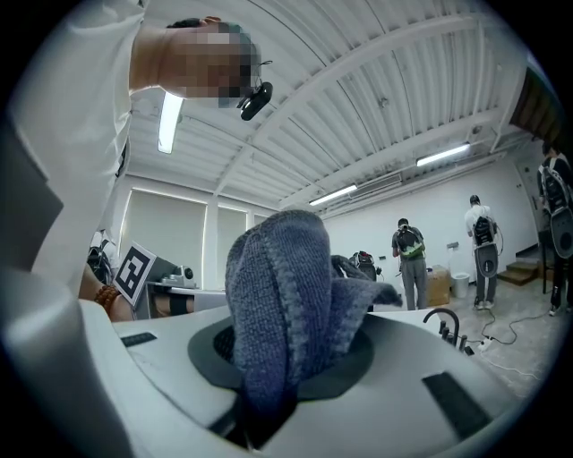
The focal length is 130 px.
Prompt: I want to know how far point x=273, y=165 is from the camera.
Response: About 2.51 m

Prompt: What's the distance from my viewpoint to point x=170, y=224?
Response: About 2.32 m

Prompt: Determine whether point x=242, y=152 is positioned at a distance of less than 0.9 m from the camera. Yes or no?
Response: No

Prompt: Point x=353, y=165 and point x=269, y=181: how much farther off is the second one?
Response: About 0.53 m

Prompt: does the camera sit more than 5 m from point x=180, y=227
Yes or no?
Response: No

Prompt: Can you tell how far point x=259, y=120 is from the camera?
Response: About 1.56 m

